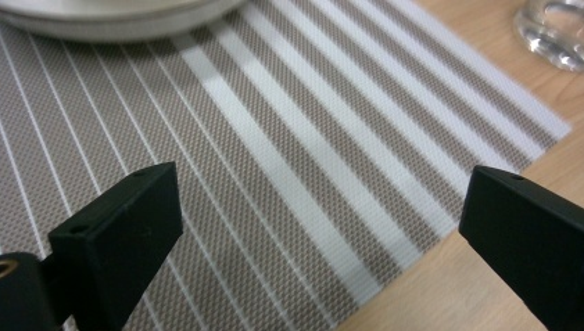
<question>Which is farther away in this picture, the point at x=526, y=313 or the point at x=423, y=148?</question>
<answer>the point at x=423, y=148</answer>
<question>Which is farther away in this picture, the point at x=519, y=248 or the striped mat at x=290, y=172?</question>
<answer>the striped mat at x=290, y=172</answer>
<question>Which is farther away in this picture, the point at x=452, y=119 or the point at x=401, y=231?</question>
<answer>the point at x=452, y=119</answer>
